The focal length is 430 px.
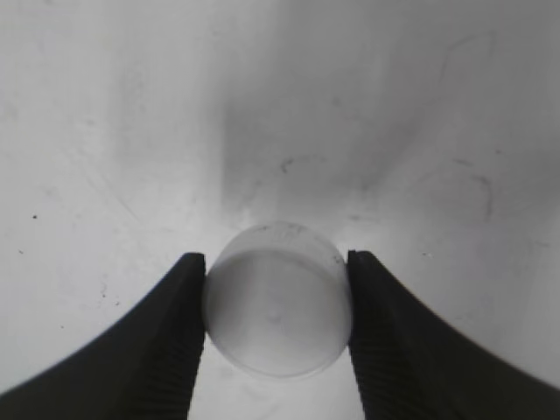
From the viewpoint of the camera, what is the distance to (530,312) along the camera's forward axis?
145mm

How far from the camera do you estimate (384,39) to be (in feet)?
0.388

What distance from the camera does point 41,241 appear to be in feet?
0.500

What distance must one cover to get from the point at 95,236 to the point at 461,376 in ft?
0.411

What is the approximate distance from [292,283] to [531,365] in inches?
4.08

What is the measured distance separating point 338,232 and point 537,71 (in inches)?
2.85

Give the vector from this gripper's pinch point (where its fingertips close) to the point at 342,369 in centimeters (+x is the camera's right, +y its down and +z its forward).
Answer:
(2.4, 4.0, 4.0)

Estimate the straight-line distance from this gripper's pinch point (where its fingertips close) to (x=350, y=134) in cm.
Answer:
4.9

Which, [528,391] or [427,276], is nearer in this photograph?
[528,391]

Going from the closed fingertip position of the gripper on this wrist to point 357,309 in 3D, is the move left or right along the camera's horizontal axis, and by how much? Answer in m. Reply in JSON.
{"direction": "right", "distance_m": 0.020}

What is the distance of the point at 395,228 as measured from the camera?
0.454 feet

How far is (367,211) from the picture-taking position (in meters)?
0.137

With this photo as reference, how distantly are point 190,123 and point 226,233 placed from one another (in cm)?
3.8

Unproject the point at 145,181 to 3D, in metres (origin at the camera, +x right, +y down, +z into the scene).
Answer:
(-0.044, -0.004, 0.140)

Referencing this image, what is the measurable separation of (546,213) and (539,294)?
1.14 inches

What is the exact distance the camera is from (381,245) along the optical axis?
14.1 centimetres

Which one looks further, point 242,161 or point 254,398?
point 254,398

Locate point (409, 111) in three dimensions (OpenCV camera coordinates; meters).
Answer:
(0.037, -0.024, 0.125)

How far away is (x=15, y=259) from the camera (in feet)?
0.513

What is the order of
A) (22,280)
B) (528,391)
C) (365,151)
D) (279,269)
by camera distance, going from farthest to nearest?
1. (22,280)
2. (365,151)
3. (279,269)
4. (528,391)

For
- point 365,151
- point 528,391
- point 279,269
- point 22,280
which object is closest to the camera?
point 528,391

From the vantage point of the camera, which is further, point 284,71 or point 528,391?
point 284,71

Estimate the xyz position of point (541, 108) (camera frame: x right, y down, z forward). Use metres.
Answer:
(0.072, -0.024, 0.121)

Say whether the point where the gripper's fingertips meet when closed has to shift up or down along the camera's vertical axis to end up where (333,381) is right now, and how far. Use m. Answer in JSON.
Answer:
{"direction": "down", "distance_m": 0.046}

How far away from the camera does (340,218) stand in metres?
0.139

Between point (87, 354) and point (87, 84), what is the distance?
8.7 cm

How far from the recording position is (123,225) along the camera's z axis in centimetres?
14.7
